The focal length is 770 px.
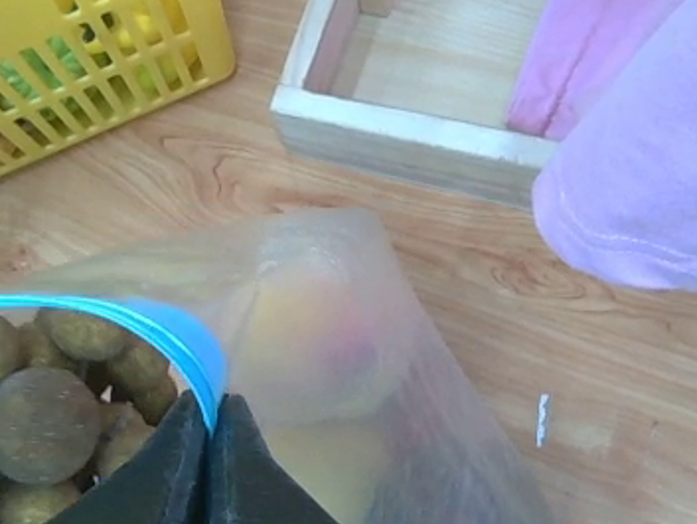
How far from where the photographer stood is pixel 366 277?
410 millimetres

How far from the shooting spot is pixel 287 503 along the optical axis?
0.089 metres

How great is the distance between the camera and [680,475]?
1.214 ft

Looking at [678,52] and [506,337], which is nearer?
[678,52]

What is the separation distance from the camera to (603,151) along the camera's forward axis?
0.631ft

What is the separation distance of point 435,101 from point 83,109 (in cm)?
20.0

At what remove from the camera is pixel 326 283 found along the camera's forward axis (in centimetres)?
40.6

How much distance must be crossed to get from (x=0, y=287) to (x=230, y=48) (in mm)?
196

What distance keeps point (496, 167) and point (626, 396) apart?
12.6 centimetres

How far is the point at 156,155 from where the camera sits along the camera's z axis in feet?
1.503

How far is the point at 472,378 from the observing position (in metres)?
0.395

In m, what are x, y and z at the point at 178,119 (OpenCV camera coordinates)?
(-0.104, -0.086, 0.464)

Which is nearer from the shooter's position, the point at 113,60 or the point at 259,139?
the point at 113,60

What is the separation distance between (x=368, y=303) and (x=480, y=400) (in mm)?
74

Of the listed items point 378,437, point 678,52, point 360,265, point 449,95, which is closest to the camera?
point 678,52

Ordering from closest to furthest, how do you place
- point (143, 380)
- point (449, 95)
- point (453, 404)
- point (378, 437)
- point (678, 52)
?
point (678, 52) → point (143, 380) → point (378, 437) → point (453, 404) → point (449, 95)

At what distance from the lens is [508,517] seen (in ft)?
1.188

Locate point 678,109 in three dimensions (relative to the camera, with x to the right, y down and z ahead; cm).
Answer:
(6.5, -3.0, 16.4)

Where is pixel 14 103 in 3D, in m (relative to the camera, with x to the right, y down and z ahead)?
(-0.176, -0.084, 0.392)

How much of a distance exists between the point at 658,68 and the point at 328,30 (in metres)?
0.278

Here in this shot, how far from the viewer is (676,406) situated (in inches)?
14.97

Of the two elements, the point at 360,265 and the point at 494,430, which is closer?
the point at 494,430

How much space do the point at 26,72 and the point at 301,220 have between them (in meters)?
0.163
